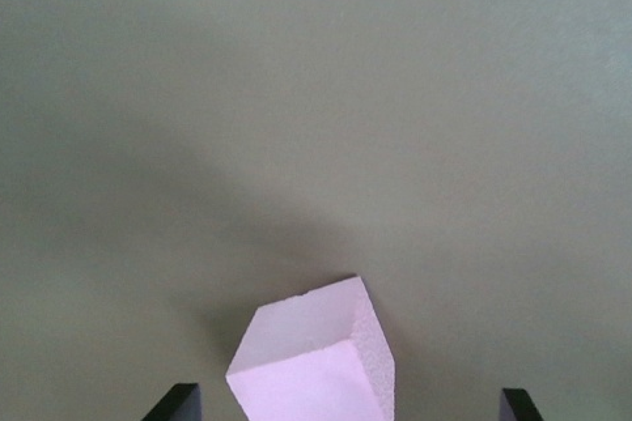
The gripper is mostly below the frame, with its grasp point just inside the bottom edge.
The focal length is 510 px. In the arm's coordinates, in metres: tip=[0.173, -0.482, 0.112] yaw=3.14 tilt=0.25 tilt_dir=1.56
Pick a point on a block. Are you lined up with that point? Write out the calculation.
Block: at (310, 371)
Going straight down, the gripper lands at: (364, 259)
Gap right in the picture ~ -0.022 m
Gap up in the picture ~ -0.024 m
Picture right, in the arm's axes = (cos(yaw), sin(yaw)) = (cos(3.14), sin(3.14)) = (-1.000, 0.002)
Picture up, in the arm's axes = (-sin(yaw), cos(yaw)) = (-0.002, -1.000)
Move = gap right * picture right + gap up * picture up = -0.022 * (-1.000, 0.002) + (-0.024) * (-0.002, -1.000) = (0.022, 0.024) m
Goal = tip + move = (0.173, -0.482) + (0.022, 0.024) = (0.195, -0.458) m
Distance to move = sqrt(0.022**2 + 0.024**2) = 0.033 m
Lined up (within 0.02 m)? 0.033 >= 0.02, so no
